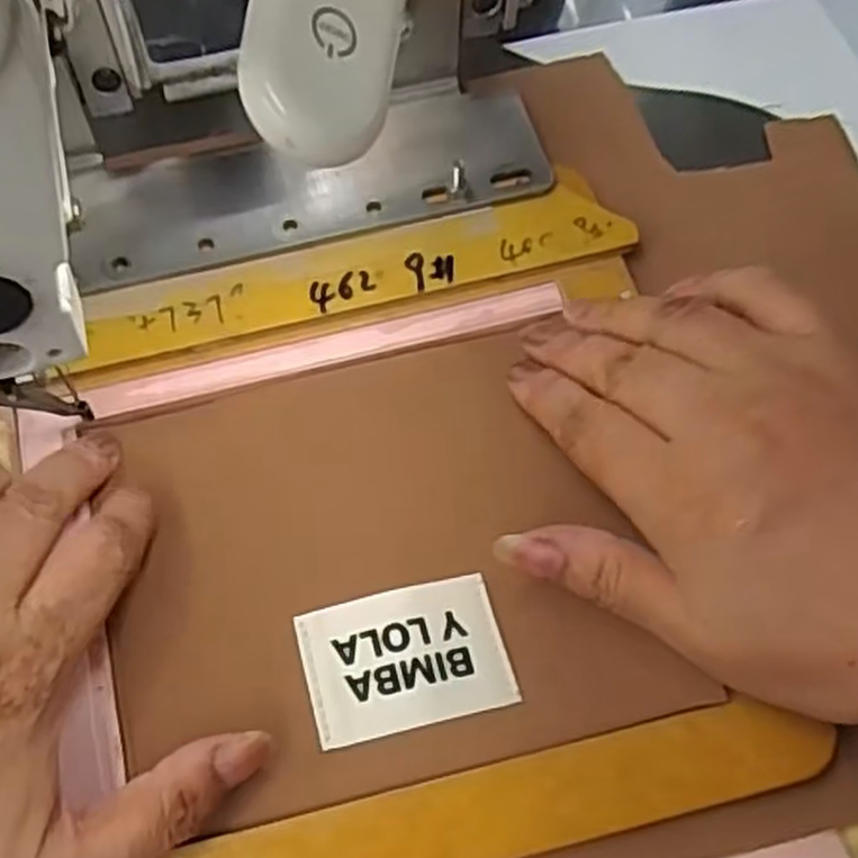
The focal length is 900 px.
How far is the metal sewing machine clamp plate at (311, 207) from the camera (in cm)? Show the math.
Edge pixels: (71, 240), (536, 133)
Physical span ≈ 16.9 cm
Span in pixels = √((536 - 71)² + (240 - 133)²) = 477 px
Depth = focal length · physical span / span in pixels = 900 · 16.9 / 477 = 31.9 cm
